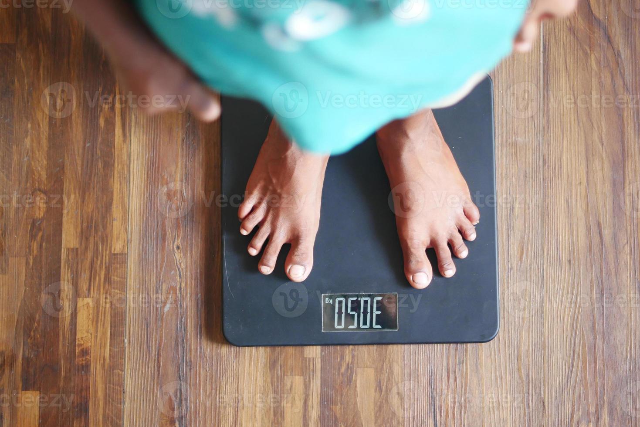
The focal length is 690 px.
What size is the black scale platform along its longest edge? (in inches) Number only.
Answer:
11
What's the overall length of the digital number display? (in inches) Number only.
Answer:
3
